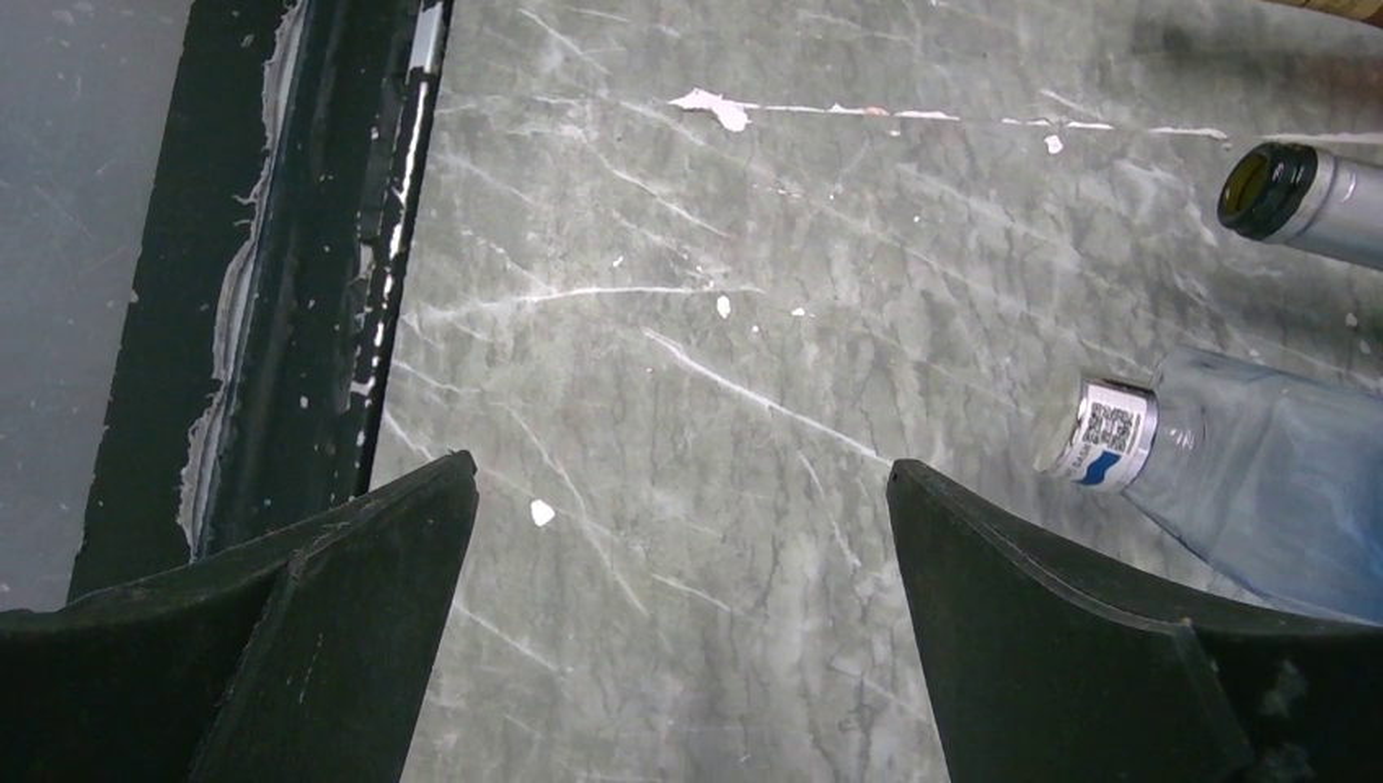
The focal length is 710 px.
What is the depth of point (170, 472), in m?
0.287
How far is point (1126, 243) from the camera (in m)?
0.265
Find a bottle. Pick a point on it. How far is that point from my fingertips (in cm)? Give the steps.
Where the fingertips would meet: at (676, 477), depth ≈ 14.9 cm
Bottle: at (1237, 447), depth ≈ 17.9 cm
Forward = object depth - fingertip depth = 17.9 - 14.9 = 3.0 cm
Right of the fingertips ≈ 14.2 cm
Down from the fingertips ≈ -0.3 cm
Straight-line distance = sqrt(forward^2 + right^2 + down^2) = sqrt(3.0^2 + 14.2^2 + (-0.3)^2) = 14.5 cm
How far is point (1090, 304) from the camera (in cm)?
26.3
